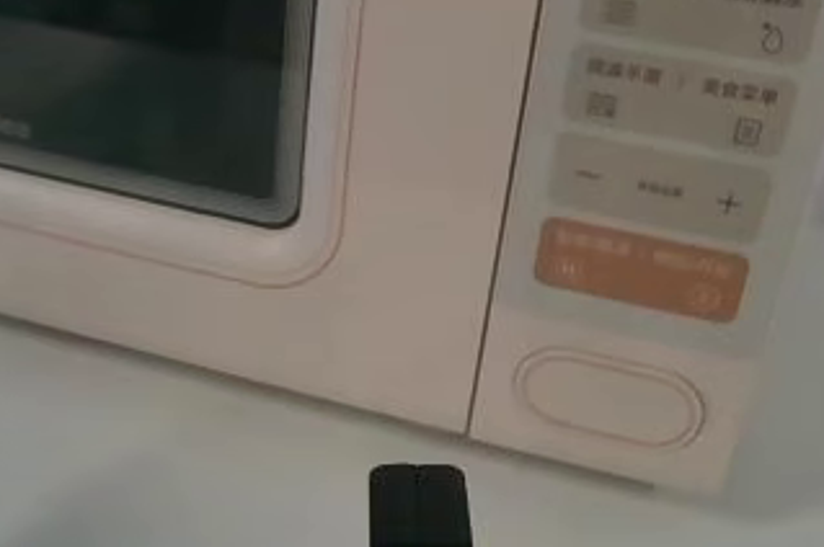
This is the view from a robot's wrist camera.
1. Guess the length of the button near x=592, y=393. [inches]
Probably 2.2 inches.
